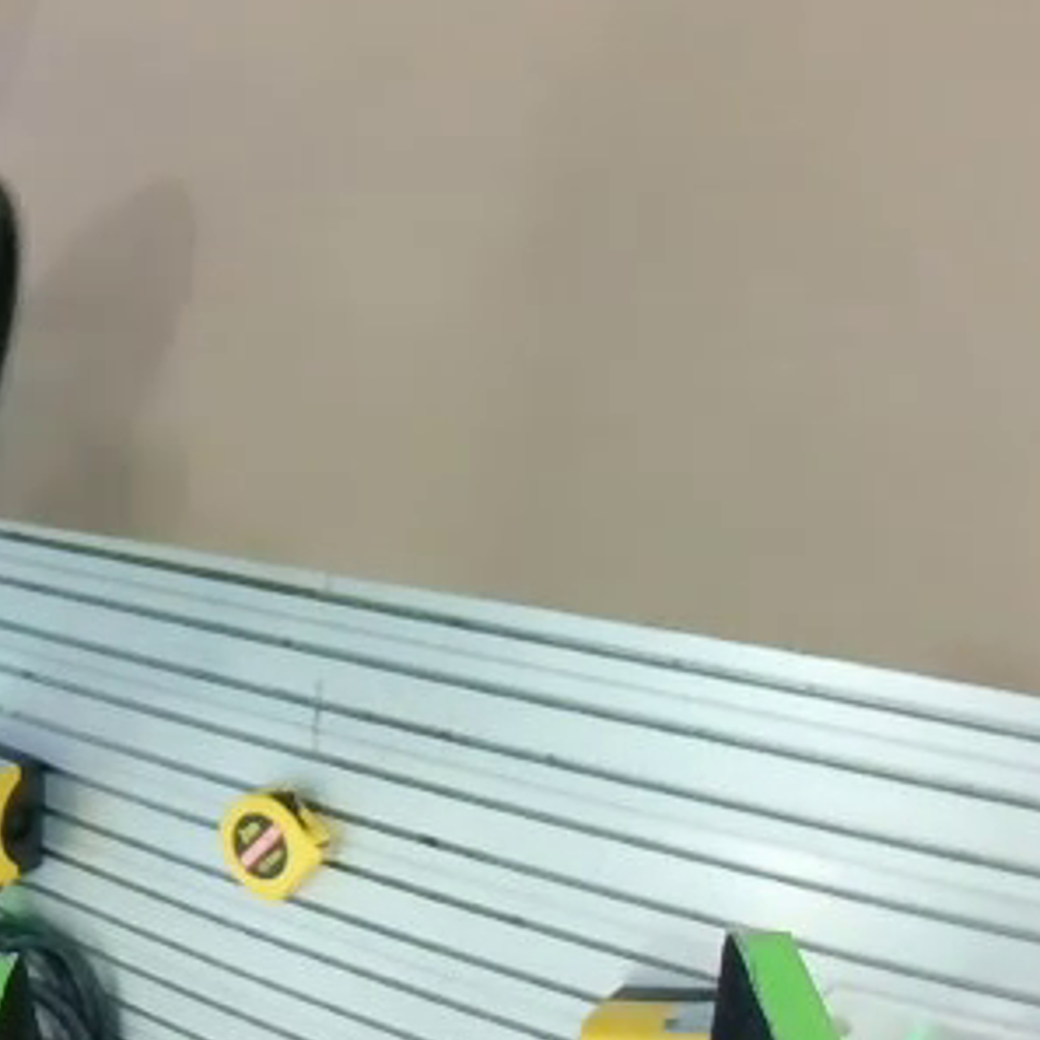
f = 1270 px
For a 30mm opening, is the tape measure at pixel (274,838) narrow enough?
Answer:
No.
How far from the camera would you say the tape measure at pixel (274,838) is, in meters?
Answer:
Around 0.704m.
